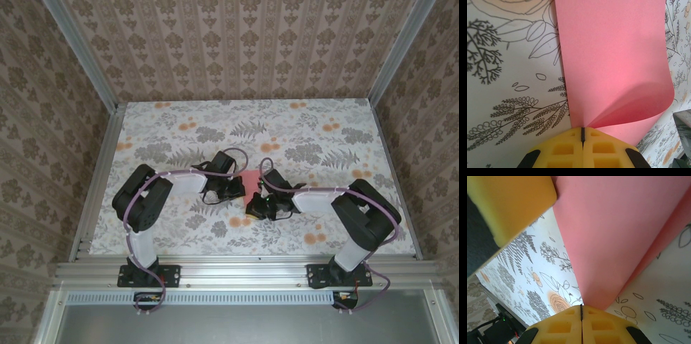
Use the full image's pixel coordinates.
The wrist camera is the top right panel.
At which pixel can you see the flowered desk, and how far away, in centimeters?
(509,87), 5.9 centimeters

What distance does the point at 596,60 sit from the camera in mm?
83

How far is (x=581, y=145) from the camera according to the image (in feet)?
0.230

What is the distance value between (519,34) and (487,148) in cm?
5.3

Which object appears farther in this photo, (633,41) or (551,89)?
(633,41)

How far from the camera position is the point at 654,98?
13.2cm

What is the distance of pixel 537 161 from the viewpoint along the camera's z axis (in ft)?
0.196

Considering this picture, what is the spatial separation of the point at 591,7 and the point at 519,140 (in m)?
0.078

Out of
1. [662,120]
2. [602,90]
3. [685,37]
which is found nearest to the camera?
[602,90]

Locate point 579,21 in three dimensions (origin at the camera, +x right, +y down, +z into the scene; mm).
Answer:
(0, -32, 68)

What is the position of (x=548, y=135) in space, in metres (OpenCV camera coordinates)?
(-0.018, 0.030, 0.080)

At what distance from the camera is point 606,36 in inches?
3.20

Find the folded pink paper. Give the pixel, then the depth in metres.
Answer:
(614, 63), 0.093 metres

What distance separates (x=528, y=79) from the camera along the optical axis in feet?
0.206

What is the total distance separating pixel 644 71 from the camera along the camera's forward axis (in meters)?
0.120

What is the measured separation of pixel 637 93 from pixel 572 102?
0.224 ft

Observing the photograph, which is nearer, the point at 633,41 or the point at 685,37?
the point at 633,41

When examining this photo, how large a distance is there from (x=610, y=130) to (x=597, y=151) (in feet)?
0.178

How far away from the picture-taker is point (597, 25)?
0.247 feet
